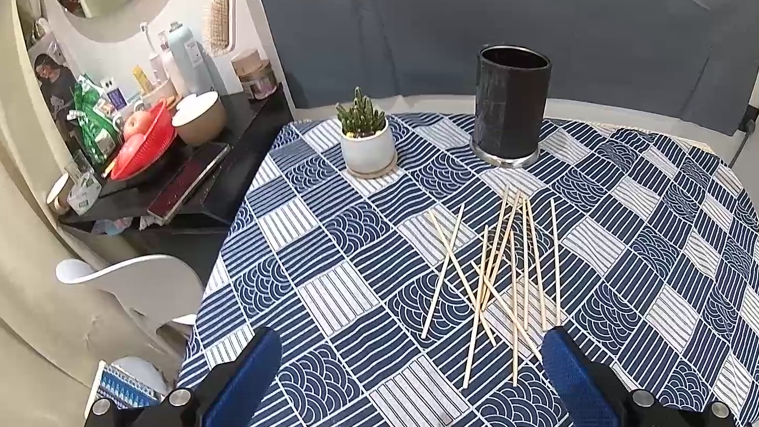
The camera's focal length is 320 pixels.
To fit around the small potted plant, the fingers should spread 7 cm.
Between the tall black cylindrical holder and the small potted plant, the one closer to the camera is the tall black cylindrical holder.
